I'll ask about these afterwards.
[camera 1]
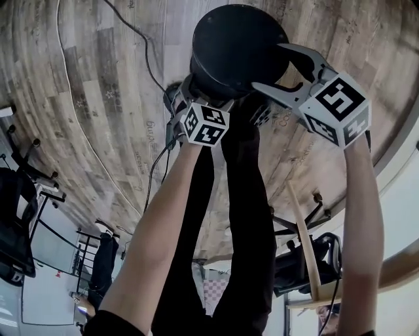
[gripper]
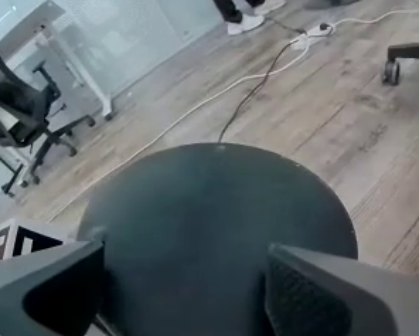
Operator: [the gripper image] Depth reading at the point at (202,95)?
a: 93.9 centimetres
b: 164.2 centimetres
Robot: a
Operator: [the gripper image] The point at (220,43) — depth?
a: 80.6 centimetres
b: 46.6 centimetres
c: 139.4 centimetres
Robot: c
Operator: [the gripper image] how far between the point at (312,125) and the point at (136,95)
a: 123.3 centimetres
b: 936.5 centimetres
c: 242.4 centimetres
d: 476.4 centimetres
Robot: a
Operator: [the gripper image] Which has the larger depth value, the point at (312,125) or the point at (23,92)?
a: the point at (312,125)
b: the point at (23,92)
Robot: b
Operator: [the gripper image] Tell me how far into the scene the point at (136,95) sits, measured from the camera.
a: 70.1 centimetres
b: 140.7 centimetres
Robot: b
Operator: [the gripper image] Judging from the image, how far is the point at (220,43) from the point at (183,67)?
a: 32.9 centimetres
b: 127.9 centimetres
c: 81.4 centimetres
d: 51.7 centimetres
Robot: a
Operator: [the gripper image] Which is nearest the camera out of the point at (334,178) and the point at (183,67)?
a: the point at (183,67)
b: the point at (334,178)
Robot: b
